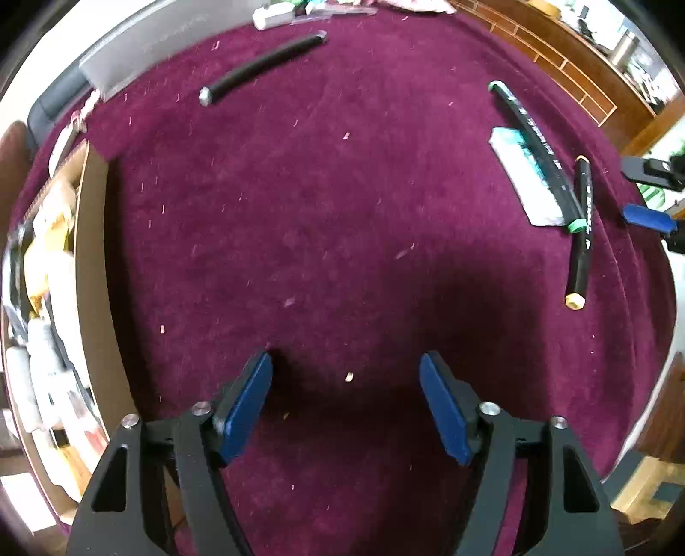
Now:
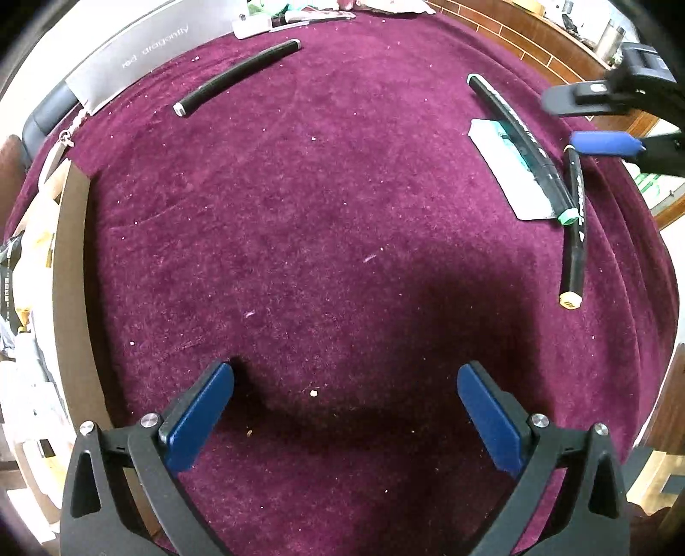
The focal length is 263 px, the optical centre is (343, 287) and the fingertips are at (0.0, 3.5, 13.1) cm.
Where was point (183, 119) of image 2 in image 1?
[209, 107]
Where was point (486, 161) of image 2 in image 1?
[505, 169]
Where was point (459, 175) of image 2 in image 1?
[481, 181]
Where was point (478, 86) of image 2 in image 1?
[499, 94]
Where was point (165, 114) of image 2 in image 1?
[190, 101]
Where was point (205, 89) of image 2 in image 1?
[233, 77]
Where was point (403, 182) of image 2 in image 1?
[431, 185]
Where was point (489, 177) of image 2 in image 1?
[507, 184]
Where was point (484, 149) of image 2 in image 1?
[504, 157]
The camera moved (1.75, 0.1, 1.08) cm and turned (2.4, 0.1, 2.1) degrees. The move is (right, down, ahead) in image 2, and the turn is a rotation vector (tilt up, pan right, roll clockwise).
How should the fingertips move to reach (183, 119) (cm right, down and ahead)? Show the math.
In image 1: (209, 107)
Lens distortion: too large to triangulate
Estimated depth ≈ 15.9 cm
Right of the camera ≈ -13.8 cm
Down from the camera ≈ -14.5 cm
Offset = (right, down, depth) - fingertips = (-13.8, -14.5, 15.9) - (0.0, 3.5, 13.1) = (-13.8, -18.0, 2.8) cm
Between the fingers? no
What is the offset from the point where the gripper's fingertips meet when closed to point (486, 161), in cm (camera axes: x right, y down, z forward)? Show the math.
In image 1: (505, 169)
Lens distortion: too large to triangulate
Estimated depth ≈ 14.2 cm
Right of the camera ≈ 9.6 cm
Down from the camera ≈ -8.5 cm
Offset = (right, down, depth) - fingertips = (9.6, -8.5, 14.2) - (0.0, 3.5, 13.1) = (9.6, -12.0, 1.1) cm
Between the fingers? no
